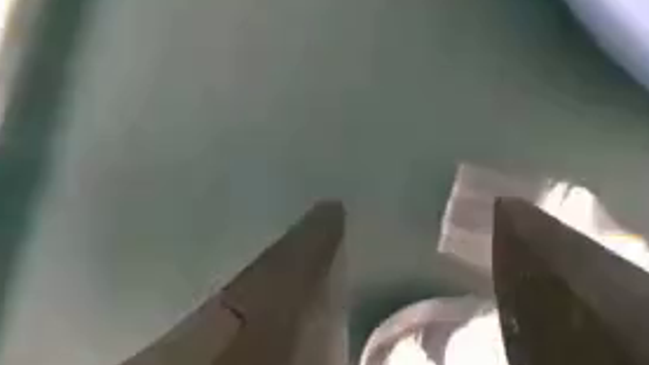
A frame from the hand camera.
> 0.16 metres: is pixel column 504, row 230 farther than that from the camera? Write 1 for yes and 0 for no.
0
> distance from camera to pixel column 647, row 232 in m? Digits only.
0.265
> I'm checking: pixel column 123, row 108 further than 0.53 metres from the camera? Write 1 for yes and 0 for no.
0
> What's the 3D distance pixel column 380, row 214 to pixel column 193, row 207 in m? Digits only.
0.059
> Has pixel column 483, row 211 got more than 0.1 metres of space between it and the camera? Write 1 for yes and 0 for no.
1
